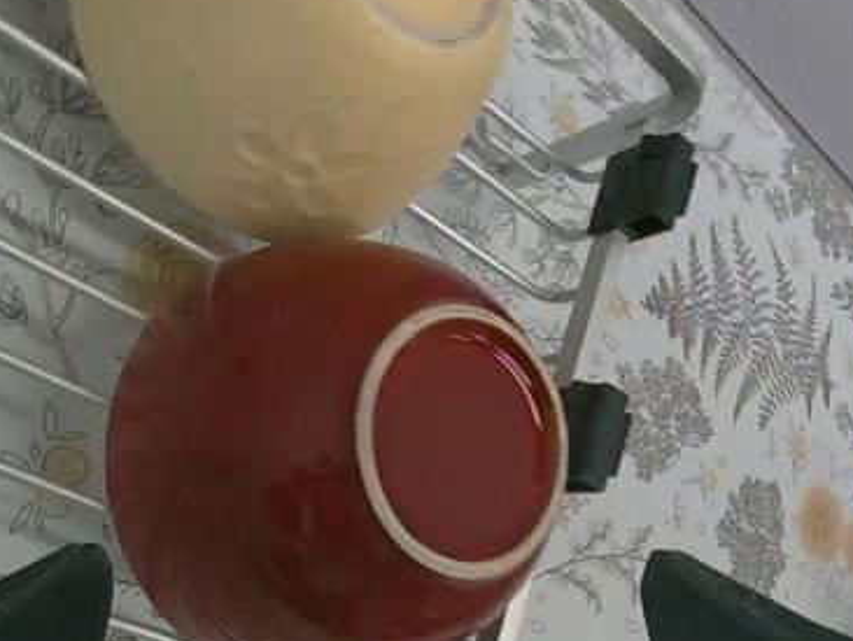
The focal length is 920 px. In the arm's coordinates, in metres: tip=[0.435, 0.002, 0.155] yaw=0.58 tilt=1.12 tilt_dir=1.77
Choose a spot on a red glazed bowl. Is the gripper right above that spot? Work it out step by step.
Red glazed bowl: at (336, 444)
Where the gripper would land: (244, 566)
Error right in the image ≈ 0.010 m
Error up in the image ≈ 0.024 m
Image right, in the arm's axes = (cos(yaw), sin(yaw)) = (cos(0.58), sin(0.58)) = (0.836, 0.548)
Image up, in the arm's axes = (-sin(yaw), cos(yaw)) = (-0.548, 0.836)
Move = error right × image right + error up × image up = 0.010 × (0.836, 0.548) + 0.024 × (-0.548, 0.836) = (-0.005, 0.026) m
Target = tip + move = (0.435, 0.002) + (-0.005, 0.026) = (0.430, 0.028) m
Length of the move = √((-0.005)² + 0.026²) = 0.026 m
Lined up (within 0.02 m)? 0.026 ≥ 0.02, so no
